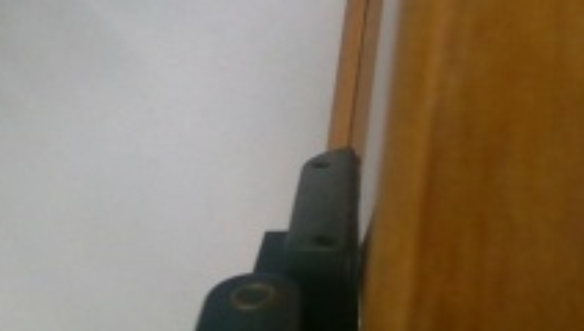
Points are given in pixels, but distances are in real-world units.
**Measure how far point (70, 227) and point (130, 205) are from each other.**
Estimated: 0.025 metres.

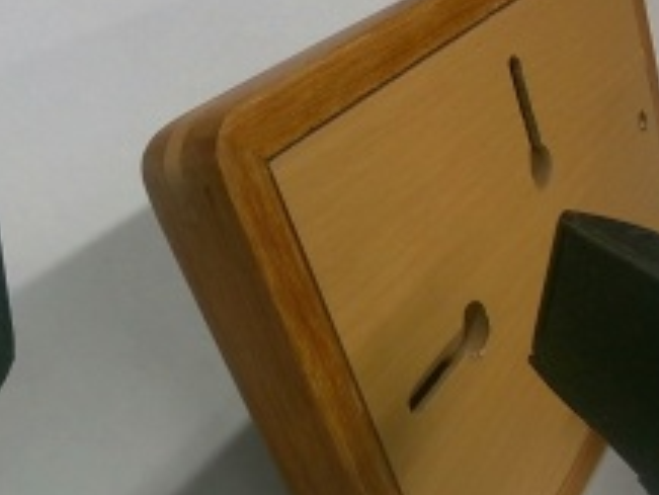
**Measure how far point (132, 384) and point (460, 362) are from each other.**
Estimated: 0.079 metres.

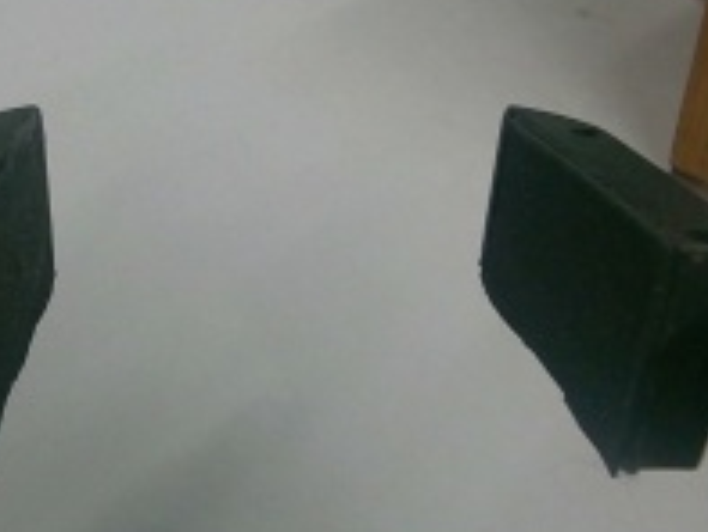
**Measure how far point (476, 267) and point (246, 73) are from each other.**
Estimated: 0.077 metres.

